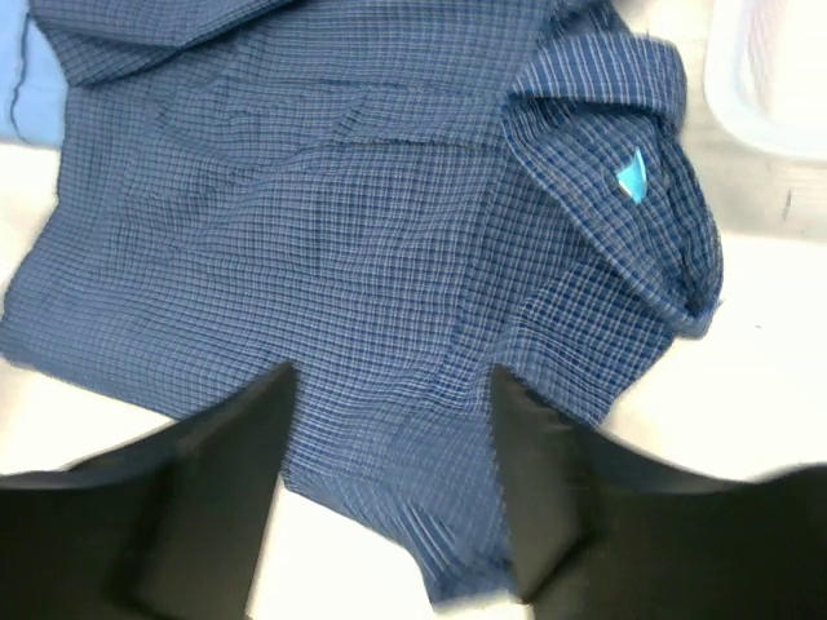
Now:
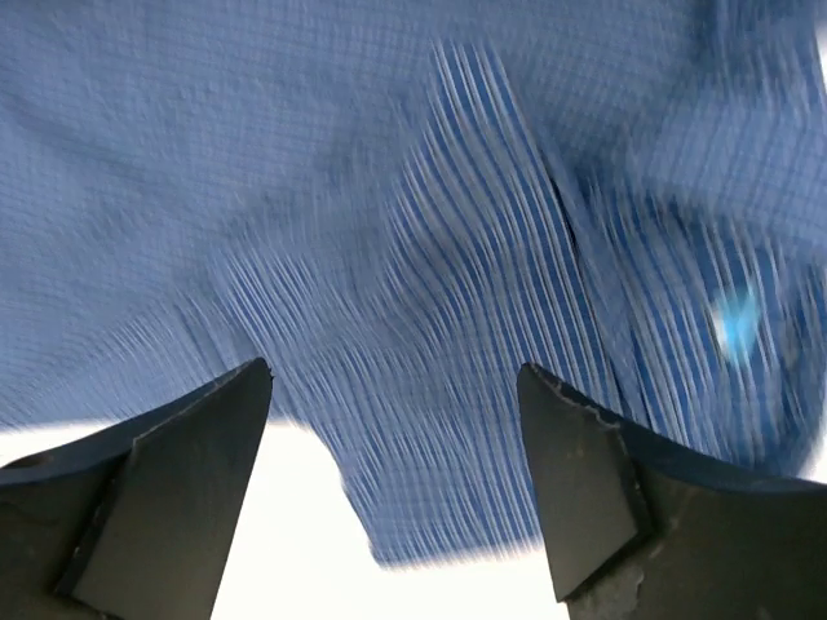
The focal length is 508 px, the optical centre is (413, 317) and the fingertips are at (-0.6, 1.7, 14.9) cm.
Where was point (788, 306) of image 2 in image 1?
[659, 159]
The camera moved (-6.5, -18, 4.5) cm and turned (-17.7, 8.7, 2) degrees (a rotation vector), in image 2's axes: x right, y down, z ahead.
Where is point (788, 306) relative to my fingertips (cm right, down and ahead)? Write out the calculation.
In image 1: (659, 159)
Lens distortion: small
With the camera's turn undone = (659, 159) rotated by (17.7, -8.7, -2) degrees = (591, -29)
Shift in y = -29 - 306 = -335 px
Pixels from centre = -29 - 317 = -346 px
Depth = (focal length * move down - pixels from centre * move ahead) / shift = (508 * (-18) - (-346) * 4.5) / (-335) = (-9144 - (-1557)) / (-335) = -7587 / (-335) = 22.6 cm
Right of the camera ≈ 16.9 cm
Down from the camera ≈ -0.5 cm
Offset = (right, down, depth) - fingertips = (16.9, -0.5, 22.6) - (-0.6, 1.7, 14.9) = (17.5, -2.2, 7.7) cm
Between the fingers? no
